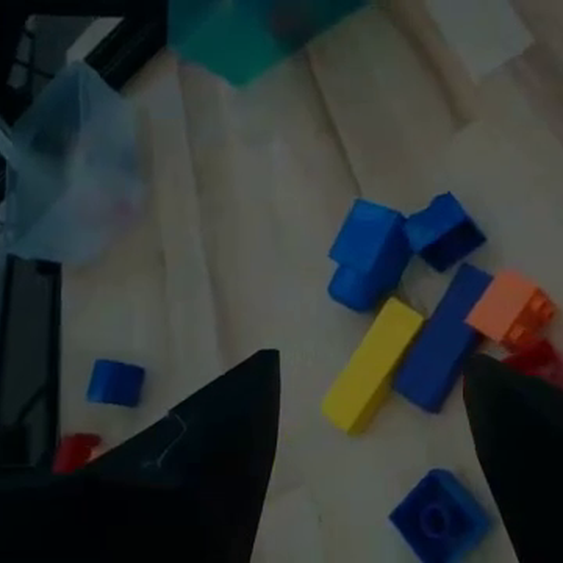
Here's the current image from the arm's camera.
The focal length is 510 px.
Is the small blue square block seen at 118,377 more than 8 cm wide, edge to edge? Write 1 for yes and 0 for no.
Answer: 0
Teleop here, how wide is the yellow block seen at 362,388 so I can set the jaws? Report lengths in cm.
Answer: 2.4 cm
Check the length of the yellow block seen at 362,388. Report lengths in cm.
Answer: 7.4 cm
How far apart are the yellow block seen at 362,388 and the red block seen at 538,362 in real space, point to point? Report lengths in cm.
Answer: 9.3 cm
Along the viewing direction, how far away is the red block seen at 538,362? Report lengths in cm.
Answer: 21.9 cm
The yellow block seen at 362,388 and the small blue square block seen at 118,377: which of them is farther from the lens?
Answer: The small blue square block
